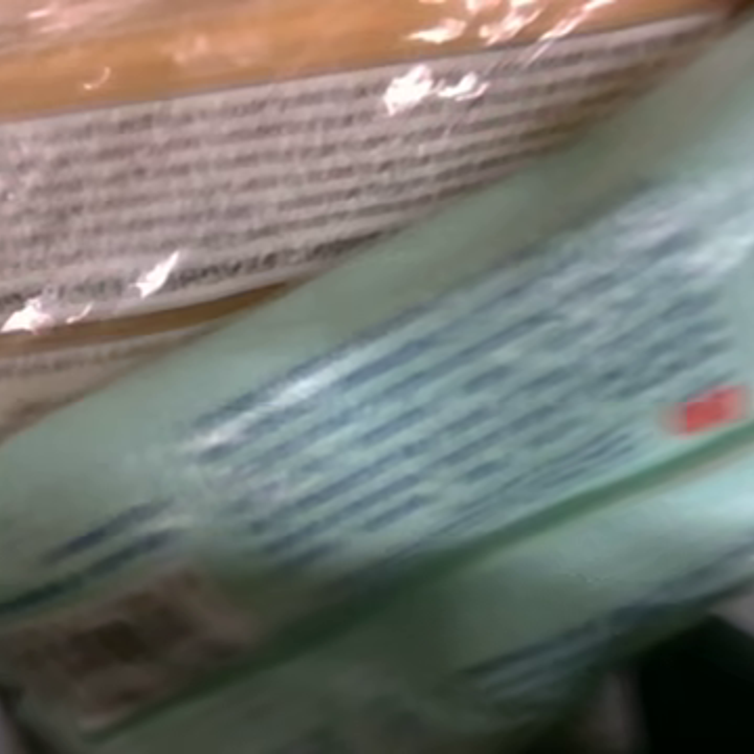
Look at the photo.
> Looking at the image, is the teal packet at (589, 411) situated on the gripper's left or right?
Right.
